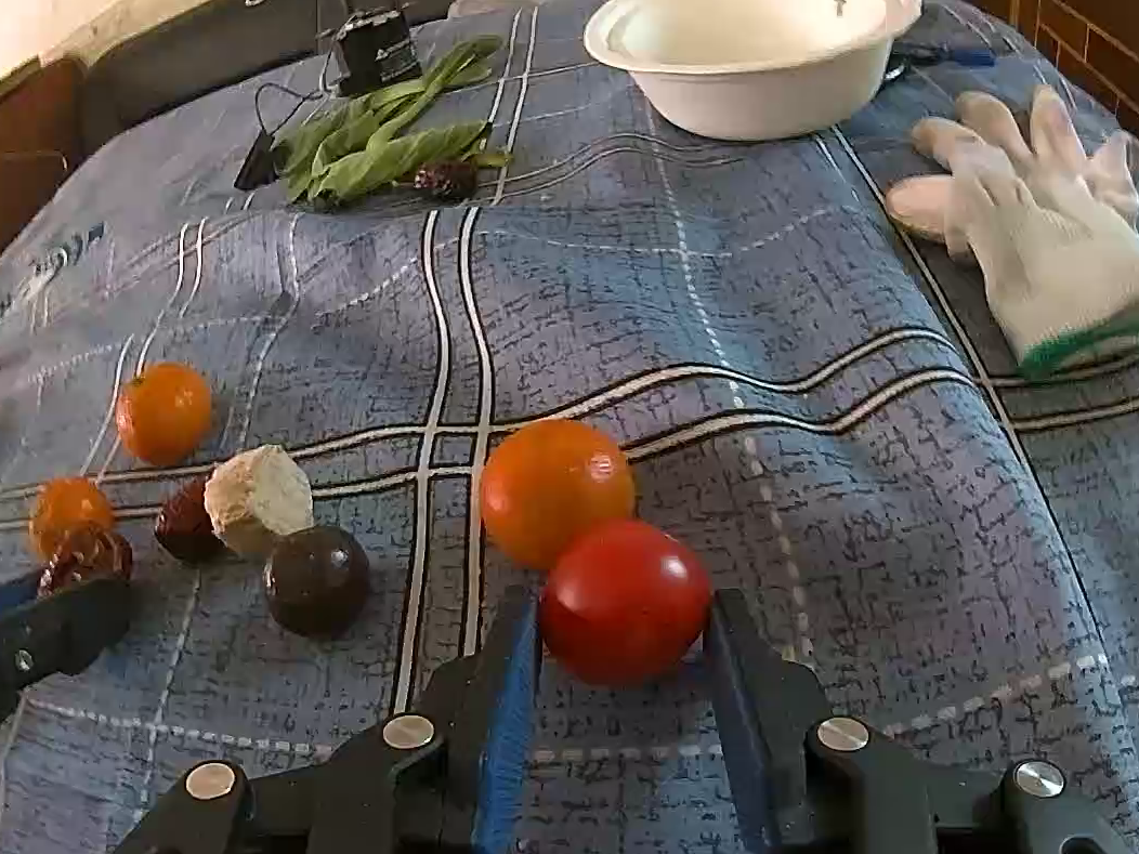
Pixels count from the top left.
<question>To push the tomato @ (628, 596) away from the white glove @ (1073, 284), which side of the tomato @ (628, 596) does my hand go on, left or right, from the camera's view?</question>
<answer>Right</answer>
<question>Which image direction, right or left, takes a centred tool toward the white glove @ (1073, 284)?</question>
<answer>Right</answer>
